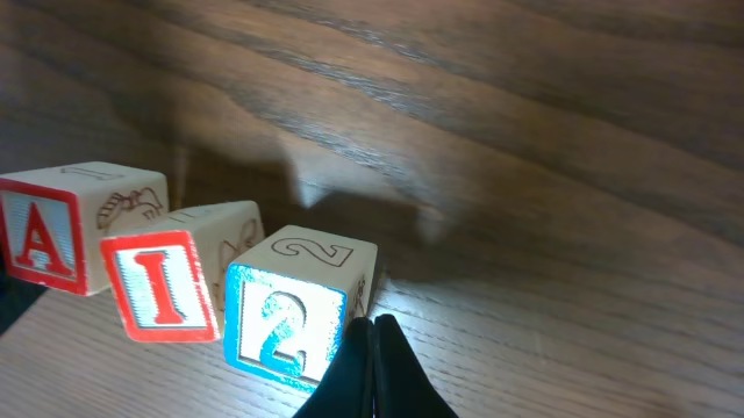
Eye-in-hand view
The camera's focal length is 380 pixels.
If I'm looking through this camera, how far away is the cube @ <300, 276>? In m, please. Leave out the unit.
0.085
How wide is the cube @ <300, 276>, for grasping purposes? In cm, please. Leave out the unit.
3.0
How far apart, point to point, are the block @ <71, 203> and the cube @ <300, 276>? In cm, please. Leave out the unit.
6.4
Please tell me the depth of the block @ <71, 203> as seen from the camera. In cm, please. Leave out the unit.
9.5
